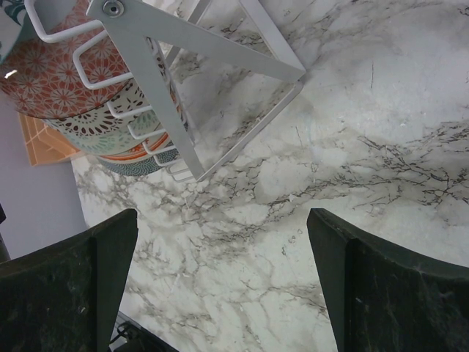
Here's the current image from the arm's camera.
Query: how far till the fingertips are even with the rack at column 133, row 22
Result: 47 mm.
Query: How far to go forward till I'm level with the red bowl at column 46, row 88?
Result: 67 mm.
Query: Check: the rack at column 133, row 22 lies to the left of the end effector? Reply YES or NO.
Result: YES.
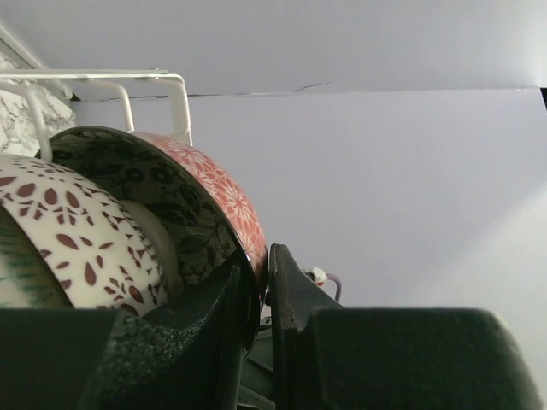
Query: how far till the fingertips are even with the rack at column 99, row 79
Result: 69 mm.
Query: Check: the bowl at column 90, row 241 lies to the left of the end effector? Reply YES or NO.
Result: YES.
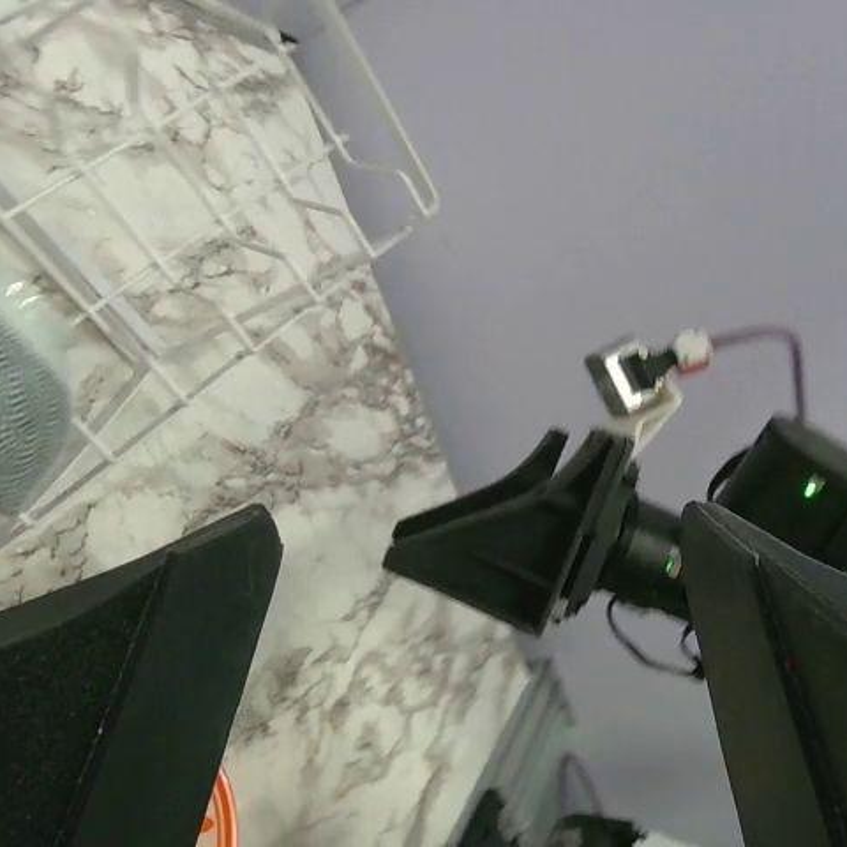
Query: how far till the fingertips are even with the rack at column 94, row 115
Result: 340 mm.
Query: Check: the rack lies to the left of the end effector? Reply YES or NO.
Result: YES.
